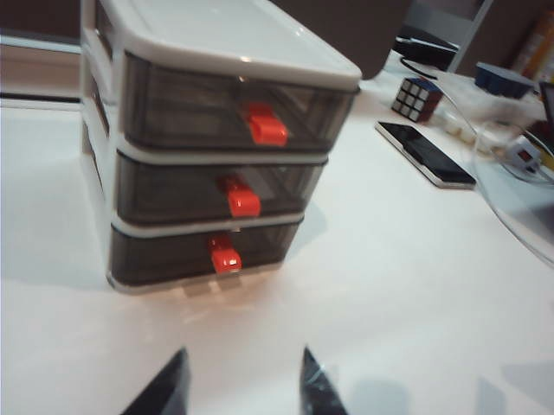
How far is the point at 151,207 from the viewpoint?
223 millimetres

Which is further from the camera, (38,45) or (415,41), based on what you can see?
(415,41)

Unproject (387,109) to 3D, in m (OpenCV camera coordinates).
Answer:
(0.199, -0.192, 0.760)

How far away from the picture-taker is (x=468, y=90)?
704 mm

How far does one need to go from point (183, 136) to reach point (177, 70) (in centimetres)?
3.4

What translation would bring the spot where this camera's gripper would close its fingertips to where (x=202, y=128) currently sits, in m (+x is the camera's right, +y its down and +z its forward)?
(-0.033, -0.079, 0.107)

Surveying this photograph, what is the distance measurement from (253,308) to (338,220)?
0.514 ft

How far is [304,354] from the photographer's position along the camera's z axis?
260 millimetres

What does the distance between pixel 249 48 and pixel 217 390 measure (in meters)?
0.188

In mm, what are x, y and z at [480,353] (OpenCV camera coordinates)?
(154, 113, 309)

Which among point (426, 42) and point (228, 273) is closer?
point (228, 273)

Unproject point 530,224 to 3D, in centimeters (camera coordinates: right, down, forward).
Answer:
(33.0, 2.1, 53.1)

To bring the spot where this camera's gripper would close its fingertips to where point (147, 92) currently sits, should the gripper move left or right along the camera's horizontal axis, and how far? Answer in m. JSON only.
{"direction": "left", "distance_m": 0.054}

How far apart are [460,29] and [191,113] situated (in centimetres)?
122.0

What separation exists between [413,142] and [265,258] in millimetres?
410

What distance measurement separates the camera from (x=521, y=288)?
40.0 cm

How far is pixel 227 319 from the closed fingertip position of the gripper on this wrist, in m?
0.175

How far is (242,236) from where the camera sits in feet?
0.898

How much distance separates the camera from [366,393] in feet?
0.821

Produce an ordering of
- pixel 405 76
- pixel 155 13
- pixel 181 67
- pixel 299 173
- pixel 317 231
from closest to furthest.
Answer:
pixel 181 67 → pixel 155 13 → pixel 299 173 → pixel 317 231 → pixel 405 76

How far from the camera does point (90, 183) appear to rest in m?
0.327

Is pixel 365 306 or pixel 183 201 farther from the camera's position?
pixel 365 306

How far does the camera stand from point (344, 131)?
0.601 metres

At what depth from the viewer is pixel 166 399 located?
3.04 inches

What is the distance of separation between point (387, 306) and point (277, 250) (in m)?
0.102

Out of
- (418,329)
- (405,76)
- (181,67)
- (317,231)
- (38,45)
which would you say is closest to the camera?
(181,67)

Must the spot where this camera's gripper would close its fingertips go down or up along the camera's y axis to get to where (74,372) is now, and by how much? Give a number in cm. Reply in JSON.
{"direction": "down", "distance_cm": 4.9}
